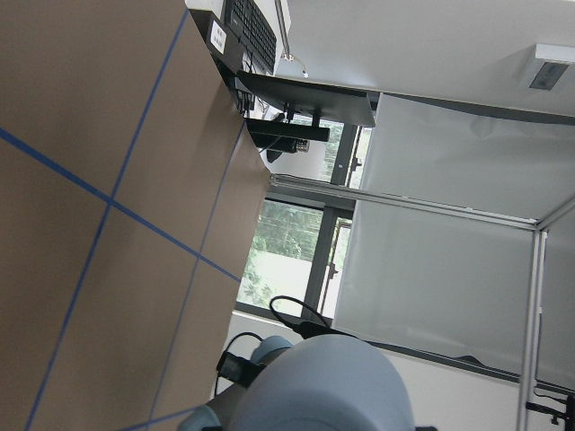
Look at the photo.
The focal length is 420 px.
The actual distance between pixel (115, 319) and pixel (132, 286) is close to 67 millimetres.
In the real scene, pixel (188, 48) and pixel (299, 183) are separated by 737 millimetres, point to point.
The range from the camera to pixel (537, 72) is 2298 millimetres.
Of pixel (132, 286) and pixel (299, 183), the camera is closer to pixel (132, 286).
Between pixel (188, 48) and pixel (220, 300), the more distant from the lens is pixel (220, 300).
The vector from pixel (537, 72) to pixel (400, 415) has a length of 2676 millimetres.
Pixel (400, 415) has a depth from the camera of 155 millimetres.
